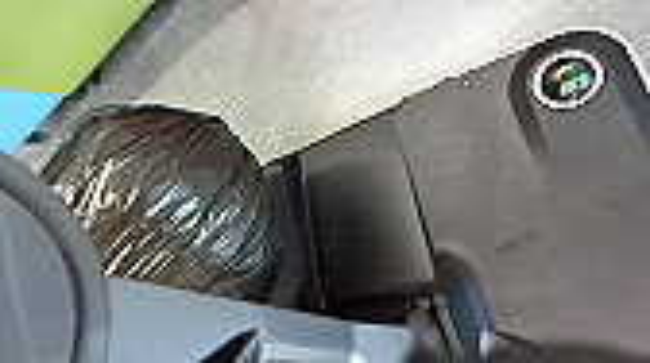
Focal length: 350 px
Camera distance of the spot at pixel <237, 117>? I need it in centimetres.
It's about 92.2 cm away.
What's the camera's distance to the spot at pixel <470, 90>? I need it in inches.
15.0 in or so.
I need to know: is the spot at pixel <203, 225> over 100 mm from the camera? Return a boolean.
True
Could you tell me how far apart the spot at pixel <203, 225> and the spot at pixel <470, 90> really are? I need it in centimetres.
About 31.0 cm.
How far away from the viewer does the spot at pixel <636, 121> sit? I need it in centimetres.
Roughly 30.2 cm from the viewpoint.
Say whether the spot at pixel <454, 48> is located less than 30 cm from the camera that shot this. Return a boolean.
False
